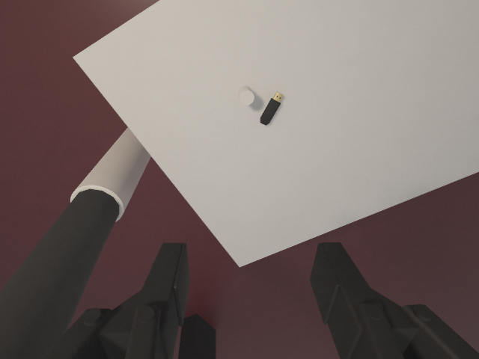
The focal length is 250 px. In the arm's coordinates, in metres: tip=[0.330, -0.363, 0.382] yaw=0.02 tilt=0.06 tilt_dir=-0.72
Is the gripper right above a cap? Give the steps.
Cap: at (245, 95)
Going straight down, the gripper lands at: (226, 89)
Gap right in the image ~ 0.027 m
Gap up in the image ~ -0.002 m
Image right, in the arm's axes = (cos(yaw), sin(yaw)) = (cos(0.02), sin(0.02)) = (1.000, 0.020)
Image up, in the arm's axes = (-sin(yaw), cos(yaw)) = (-0.020, 1.000)
Move = gap right * image right + gap up * image up = 0.027 * (1.000, 0.020) + (-0.002) * (-0.020, 1.000) = (0.027, -0.001) m
Target = tip + move = (0.330, -0.363) + (0.027, -0.001) = (0.357, -0.364) m
Length of the move = sqrt(0.027**2 + (-0.001)**2) = 0.027 m
Lined up (within 0.02 m)? 0.027 >= 0.02, so no
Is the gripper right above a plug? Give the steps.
Plug: at (271, 108)
Going straight down, the gripper lands at: (226, 89)
Gap right in the image ~ 0.069 m
Gap up in the image ~ -0.027 m
Image right, in the arm's axes = (cos(yaw), sin(yaw)) = (cos(0.02), sin(0.02)) = (1.000, 0.020)
Image up, in the arm's axes = (-sin(yaw), cos(yaw)) = (-0.020, 1.000)
Move = gap right * image right + gap up * image up = 0.069 * (1.000, 0.020) + (-0.027) * (-0.020, 1.000) = (0.070, -0.026) m
Target = tip + move = (0.330, -0.363) + (0.070, -0.026) = (0.400, -0.389) m
Length of the move = sqrt(0.070**2 + (-0.026)**2) = 0.075 m
Lined up (within 0.02 m)? 0.075 >= 0.02, so no
